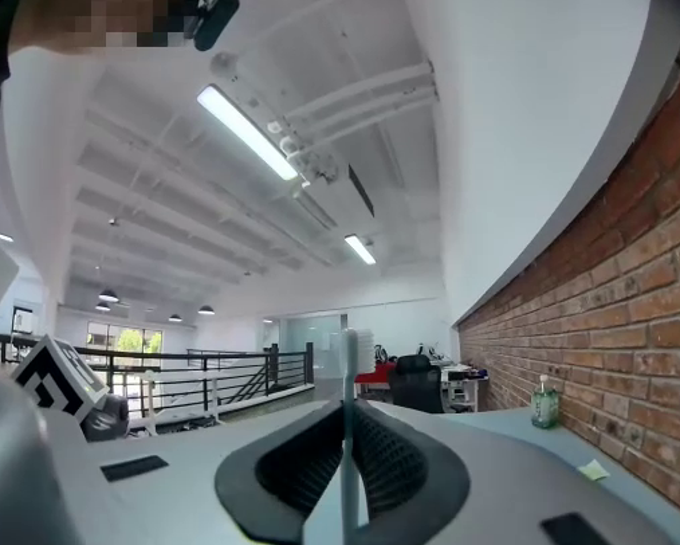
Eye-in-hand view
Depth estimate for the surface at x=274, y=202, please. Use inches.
131.9 inches.
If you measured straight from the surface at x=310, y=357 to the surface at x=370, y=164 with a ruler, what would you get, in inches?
187.7 inches.
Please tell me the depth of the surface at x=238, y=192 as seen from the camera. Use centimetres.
303.5 centimetres.
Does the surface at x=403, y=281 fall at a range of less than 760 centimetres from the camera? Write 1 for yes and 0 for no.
1
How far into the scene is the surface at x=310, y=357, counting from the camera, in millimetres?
5223 millimetres.
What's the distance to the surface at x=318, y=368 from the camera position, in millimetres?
5298 millimetres.
